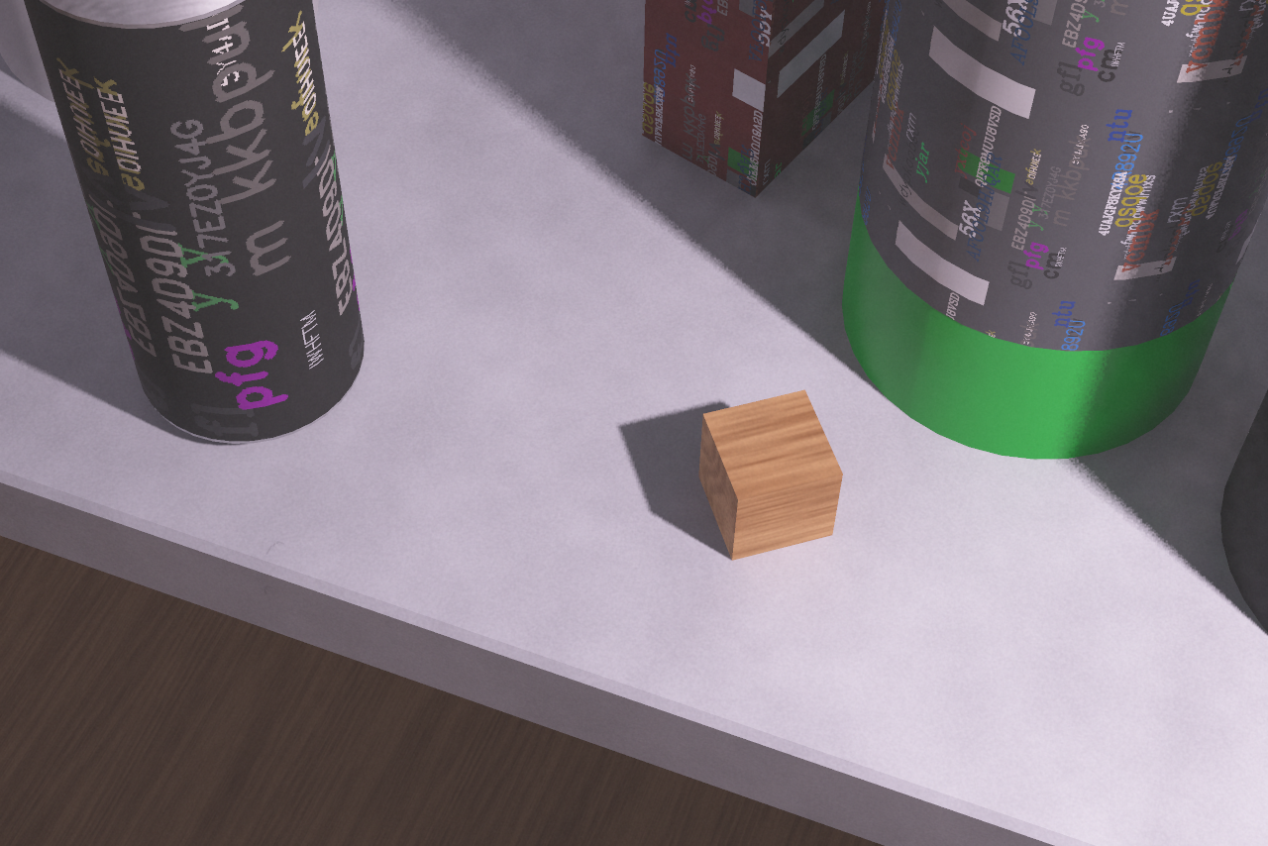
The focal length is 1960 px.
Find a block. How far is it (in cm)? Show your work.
Pixel: (769, 475)
Opposite edges: (752, 402), (788, 545)
Span in the image = sqrt((788 - 752)^2 + (545 - 402)^2) = 147 px
Real span: about 3.3 cm
Depth = focal length * real span / span in the image = 1960 * 3.3 / 147 = 44.0 cm
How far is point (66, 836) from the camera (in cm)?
108.3
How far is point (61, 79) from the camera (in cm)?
36.9
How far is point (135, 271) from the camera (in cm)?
40.7
